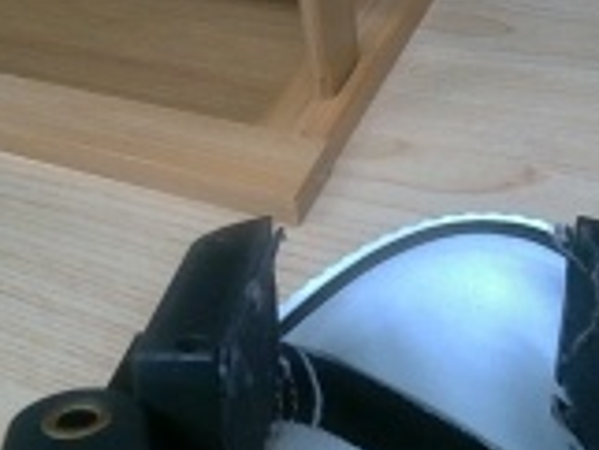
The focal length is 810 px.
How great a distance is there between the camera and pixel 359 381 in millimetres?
98

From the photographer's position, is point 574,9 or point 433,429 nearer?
point 433,429

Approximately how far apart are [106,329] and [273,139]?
0.061 metres

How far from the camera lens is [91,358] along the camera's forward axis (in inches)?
6.93

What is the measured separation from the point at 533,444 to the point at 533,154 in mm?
128

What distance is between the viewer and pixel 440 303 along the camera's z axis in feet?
0.329

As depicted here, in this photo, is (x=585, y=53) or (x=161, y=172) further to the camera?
(x=585, y=53)

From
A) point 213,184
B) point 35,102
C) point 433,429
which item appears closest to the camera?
point 433,429

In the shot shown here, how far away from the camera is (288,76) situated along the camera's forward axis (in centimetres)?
22.7

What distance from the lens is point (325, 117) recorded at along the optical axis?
206mm

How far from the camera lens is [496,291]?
10.0 cm

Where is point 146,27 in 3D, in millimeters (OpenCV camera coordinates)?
(-47, -61, 254)

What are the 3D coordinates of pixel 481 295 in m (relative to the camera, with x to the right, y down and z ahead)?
(0.023, 0.009, 0.100)

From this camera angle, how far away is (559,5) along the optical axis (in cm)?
24.4

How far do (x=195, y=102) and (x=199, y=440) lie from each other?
0.162 metres

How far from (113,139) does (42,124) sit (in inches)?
0.90

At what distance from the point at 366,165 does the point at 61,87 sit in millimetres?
88

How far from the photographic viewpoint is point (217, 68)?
0.769ft

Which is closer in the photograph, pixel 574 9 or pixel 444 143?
pixel 444 143

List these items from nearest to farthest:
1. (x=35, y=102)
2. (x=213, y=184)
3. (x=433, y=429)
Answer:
(x=433, y=429) → (x=213, y=184) → (x=35, y=102)

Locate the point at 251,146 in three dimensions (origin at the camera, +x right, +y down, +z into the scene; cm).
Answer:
(-1.2, -1.9, 20.1)

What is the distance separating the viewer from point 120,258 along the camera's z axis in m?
0.195

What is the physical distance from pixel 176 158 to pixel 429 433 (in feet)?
0.396
